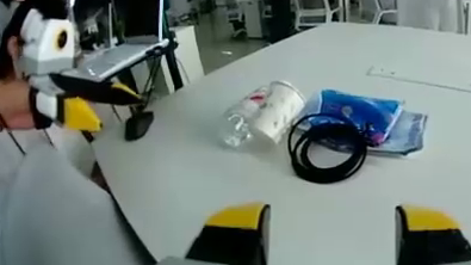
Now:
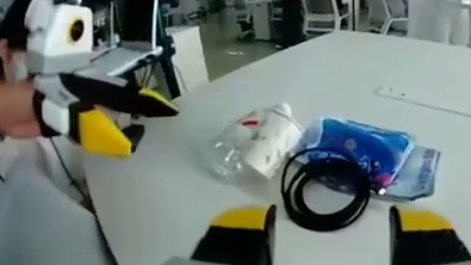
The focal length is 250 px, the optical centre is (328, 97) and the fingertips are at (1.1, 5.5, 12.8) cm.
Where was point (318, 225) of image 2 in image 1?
[321, 178]
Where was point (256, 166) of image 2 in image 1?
[265, 130]
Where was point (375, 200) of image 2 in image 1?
[371, 157]
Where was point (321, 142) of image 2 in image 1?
[321, 110]
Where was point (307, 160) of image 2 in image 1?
[308, 127]
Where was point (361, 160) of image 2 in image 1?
[357, 123]
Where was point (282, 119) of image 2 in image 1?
[286, 89]
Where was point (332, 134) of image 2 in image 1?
[330, 103]
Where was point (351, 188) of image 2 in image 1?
[349, 147]
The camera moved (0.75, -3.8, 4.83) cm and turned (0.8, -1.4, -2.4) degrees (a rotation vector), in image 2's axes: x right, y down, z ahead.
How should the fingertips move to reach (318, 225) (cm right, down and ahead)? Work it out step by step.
Match in image 1: (321, 178)
Lens distortion: too large to triangulate
Depth by eye: about 25.6 cm
Right of the camera: about -1.0 cm
Down from the camera: about 14.4 cm
From the fingertips = (right, down, depth) - fingertips = (-1.0, 14.4, 25.6) - (1.1, 5.5, 12.8) = (-2.1, 8.9, 12.8) cm
Between the fingers? no
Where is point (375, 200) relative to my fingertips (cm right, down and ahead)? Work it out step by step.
Match in image 1: (371, 157)
Lens distortion: too large to triangulate
Depth by eye: about 29.2 cm
Right of the camera: about 5.9 cm
Down from the camera: about 13.0 cm
From the fingertips = (right, down, depth) - fingertips = (5.9, 13.0, 29.2) - (1.1, 5.5, 12.8) = (4.8, 7.5, 16.4) cm
Between the fingers? no
